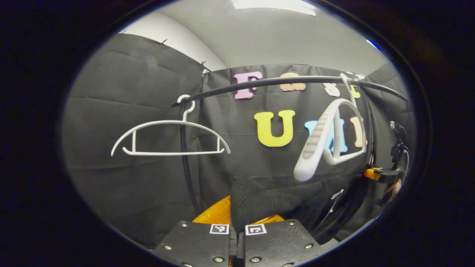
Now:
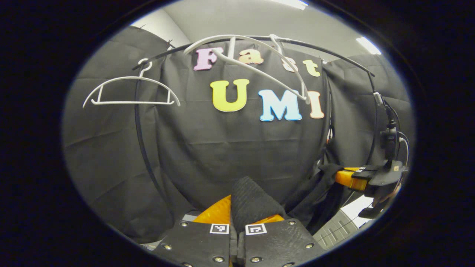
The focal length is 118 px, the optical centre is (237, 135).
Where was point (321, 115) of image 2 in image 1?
[365, 142]
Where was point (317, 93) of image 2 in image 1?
[360, 118]
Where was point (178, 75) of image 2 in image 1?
[219, 104]
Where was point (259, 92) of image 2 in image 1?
[305, 124]
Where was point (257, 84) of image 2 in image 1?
[302, 115]
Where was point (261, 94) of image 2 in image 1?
[307, 125]
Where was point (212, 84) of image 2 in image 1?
[256, 116]
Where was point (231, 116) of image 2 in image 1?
[276, 152]
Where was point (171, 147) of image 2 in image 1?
[213, 179]
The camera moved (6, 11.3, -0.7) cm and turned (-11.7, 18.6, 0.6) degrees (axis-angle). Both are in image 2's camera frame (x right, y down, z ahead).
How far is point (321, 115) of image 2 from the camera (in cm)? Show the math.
Same point in image 1: (365, 142)
Lens distortion: too large to triangulate
Depth ~ 80.2 cm
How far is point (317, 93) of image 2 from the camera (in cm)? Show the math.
Same point in image 1: (360, 118)
Lens distortion: too large to triangulate
Depth ~ 80.3 cm
